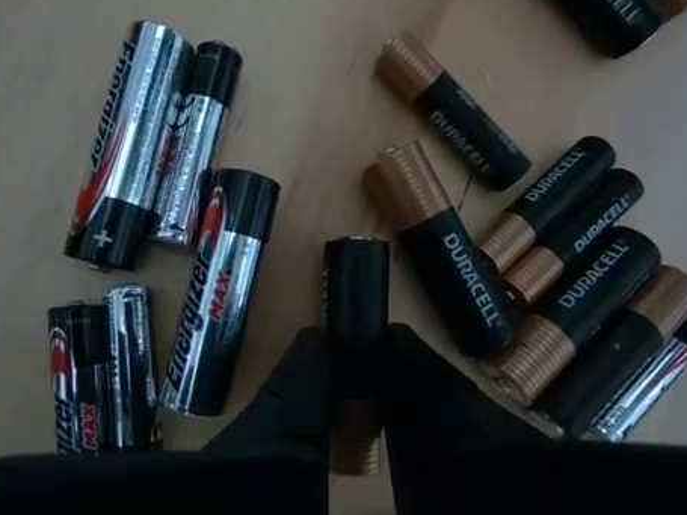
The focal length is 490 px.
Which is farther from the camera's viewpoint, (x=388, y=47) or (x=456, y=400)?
(x=388, y=47)

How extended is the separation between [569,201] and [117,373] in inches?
4.18

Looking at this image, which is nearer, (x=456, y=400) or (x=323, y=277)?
(x=456, y=400)

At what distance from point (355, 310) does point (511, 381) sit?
0.132 ft

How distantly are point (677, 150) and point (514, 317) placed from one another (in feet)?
0.234

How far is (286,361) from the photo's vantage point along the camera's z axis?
0.085 meters

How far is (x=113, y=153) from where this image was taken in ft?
0.297

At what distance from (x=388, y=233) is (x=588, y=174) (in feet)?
0.162

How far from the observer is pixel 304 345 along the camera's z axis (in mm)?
94

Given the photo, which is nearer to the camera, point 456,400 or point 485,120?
point 456,400

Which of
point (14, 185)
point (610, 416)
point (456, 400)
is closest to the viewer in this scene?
point (456, 400)

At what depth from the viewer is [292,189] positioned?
11.1 cm

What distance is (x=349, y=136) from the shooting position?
11.6 centimetres

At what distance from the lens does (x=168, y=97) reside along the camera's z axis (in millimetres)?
96

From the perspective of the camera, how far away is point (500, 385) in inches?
4.57

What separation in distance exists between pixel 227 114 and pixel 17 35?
0.157ft

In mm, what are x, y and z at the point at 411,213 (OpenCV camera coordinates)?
(14, -9, 107)

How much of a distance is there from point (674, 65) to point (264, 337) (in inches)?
5.18

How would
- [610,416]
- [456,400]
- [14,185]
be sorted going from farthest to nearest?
[610,416]
[14,185]
[456,400]

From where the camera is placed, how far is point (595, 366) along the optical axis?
11.5 cm

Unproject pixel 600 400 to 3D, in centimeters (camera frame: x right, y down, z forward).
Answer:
(5.7, 3.2, 11.4)

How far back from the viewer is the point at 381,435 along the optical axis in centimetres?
9.8

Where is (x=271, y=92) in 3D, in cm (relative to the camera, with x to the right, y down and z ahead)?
(-1.7, -3.8, 11.2)
